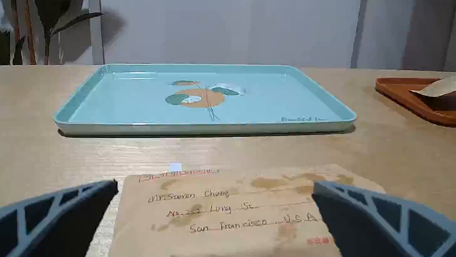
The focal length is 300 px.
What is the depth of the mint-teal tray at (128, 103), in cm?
38.1
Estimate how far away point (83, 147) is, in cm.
28.8
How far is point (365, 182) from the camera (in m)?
0.21
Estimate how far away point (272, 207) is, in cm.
18.6
